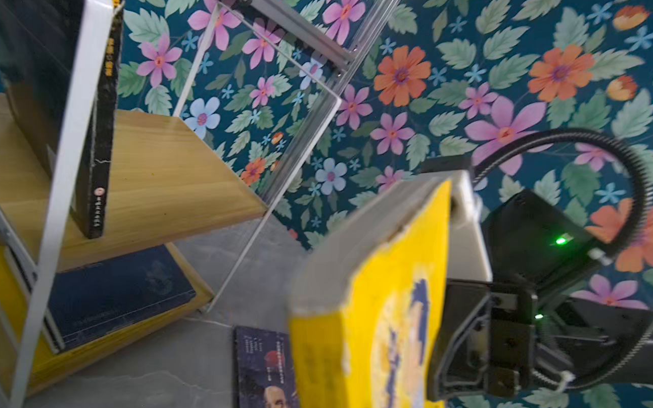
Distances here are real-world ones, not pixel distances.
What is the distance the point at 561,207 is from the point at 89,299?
811 mm

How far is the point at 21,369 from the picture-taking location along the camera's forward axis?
0.215 meters

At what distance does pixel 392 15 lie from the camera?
862mm

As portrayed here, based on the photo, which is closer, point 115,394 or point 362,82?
point 115,394

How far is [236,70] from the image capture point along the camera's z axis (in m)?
0.639

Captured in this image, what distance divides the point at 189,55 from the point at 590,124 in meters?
0.703

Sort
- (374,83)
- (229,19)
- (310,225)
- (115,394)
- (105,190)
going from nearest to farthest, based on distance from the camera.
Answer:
(105,190) < (115,394) < (229,19) < (374,83) < (310,225)

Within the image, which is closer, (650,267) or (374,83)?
(650,267)

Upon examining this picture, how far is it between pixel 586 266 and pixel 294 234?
29.42 inches

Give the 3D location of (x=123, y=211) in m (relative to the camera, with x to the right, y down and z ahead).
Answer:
(-0.173, 0.005, 0.262)

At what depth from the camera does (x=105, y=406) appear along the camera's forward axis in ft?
1.022

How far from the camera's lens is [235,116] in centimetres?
71.3

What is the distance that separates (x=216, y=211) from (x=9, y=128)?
195mm

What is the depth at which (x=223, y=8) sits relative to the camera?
0.541 meters

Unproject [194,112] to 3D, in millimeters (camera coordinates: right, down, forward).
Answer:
(-249, -158, 614)

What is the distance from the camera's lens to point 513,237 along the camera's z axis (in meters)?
0.307

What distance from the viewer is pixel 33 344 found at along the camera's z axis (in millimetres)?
210

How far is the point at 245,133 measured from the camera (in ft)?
2.523

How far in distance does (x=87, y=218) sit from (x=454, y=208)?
0.243 meters

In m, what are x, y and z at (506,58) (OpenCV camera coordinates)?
(0.330, -0.254, 0.774)

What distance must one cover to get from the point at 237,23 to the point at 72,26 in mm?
491

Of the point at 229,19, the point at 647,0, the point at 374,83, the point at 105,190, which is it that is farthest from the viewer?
the point at 374,83

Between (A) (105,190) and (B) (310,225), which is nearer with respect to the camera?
(A) (105,190)
